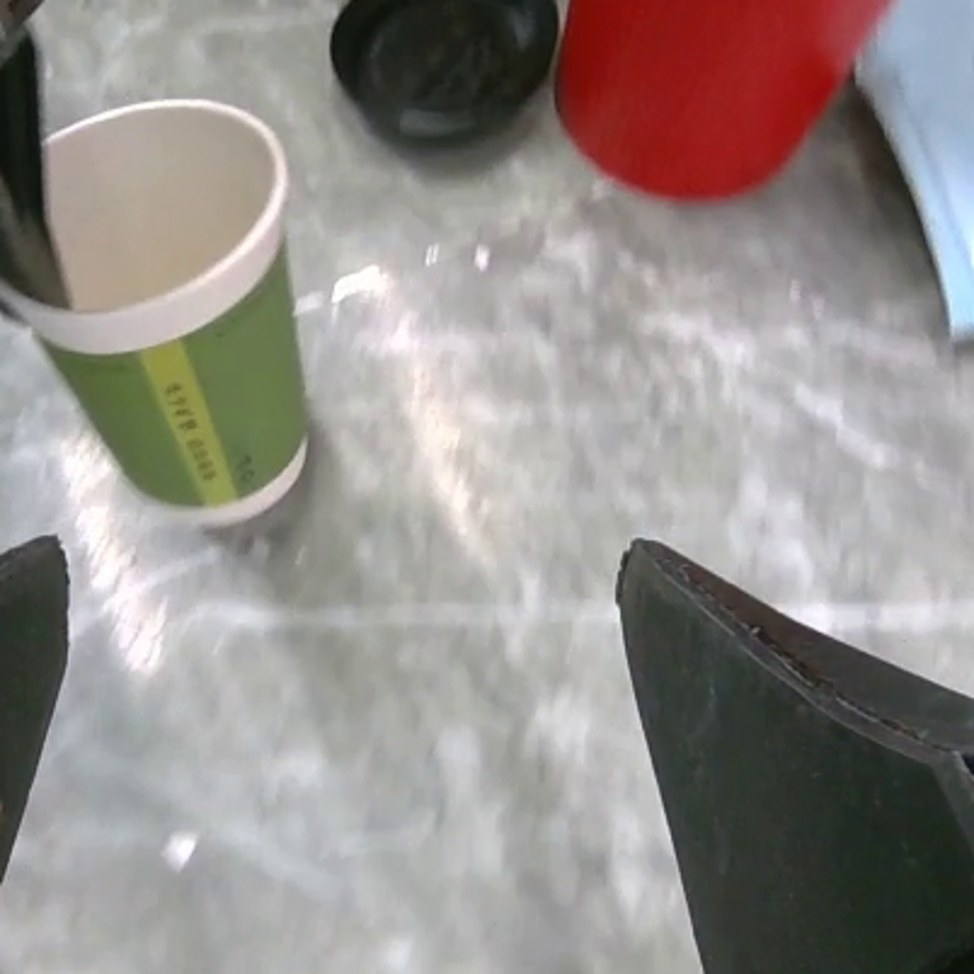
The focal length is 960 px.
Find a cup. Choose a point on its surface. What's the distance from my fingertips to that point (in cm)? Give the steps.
Where the fingertips would meet: pixel (344, 561), depth: about 14.9 cm
Cup: pixel (175, 337), depth: about 24.3 cm
Ahead = object depth - fingertip depth = 24.3 - 14.9 = 9.4 cm
Right of the fingertips: about -4.6 cm
Down from the fingertips: about -4.5 cm
Straight-line distance = sqrt(ahead^2 + right^2 + down^2) = sqrt(9.4^2 + (-4.6)^2 + (-4.5)^2) = 11.4 cm
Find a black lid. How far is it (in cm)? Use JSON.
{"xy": [444, 42], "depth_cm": 39.7}
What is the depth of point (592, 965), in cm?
30.9
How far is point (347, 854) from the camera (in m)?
0.322
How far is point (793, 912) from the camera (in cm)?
8.9
